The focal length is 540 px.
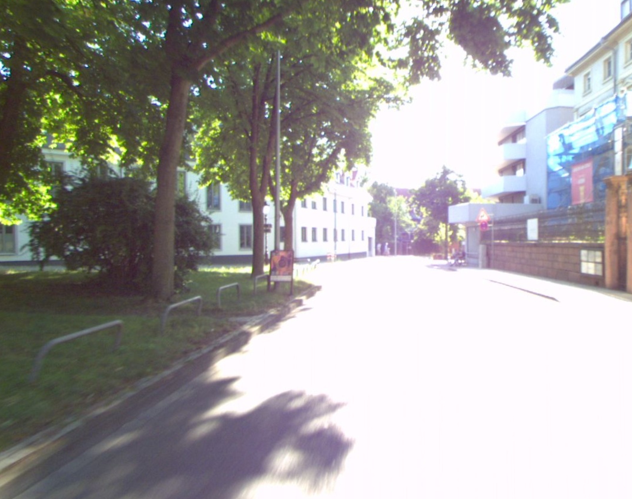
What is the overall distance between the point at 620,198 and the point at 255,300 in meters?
11.0

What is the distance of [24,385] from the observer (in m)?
6.29

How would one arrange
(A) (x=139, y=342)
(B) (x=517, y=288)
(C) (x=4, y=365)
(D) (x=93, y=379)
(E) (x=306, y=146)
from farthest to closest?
(E) (x=306, y=146) → (B) (x=517, y=288) → (A) (x=139, y=342) → (C) (x=4, y=365) → (D) (x=93, y=379)

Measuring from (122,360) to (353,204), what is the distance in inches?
2136

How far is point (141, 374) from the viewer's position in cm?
684

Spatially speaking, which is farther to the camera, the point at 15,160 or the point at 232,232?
the point at 232,232

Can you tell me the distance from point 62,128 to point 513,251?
21.2m

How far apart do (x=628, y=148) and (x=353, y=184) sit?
45.1m

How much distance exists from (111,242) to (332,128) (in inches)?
643

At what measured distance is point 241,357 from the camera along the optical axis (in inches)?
336

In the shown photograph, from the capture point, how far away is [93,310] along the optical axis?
11526 mm

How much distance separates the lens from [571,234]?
748 inches

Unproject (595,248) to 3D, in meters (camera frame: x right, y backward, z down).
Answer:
(9.22, -16.38, -0.04)

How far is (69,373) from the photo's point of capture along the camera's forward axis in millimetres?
6854

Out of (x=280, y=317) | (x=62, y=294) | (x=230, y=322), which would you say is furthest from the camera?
(x=62, y=294)

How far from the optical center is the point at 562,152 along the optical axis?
2579 cm

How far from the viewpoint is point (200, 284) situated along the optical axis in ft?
58.1

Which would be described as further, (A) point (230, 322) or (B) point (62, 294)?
(B) point (62, 294)

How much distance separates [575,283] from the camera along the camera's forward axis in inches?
718

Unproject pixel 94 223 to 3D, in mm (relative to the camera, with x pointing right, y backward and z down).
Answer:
(-4676, -12860, -572)

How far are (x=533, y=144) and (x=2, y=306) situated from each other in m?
39.8

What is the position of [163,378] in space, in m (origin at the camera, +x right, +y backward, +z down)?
(-1.73, -6.85, 1.54)

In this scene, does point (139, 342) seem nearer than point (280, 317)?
Yes
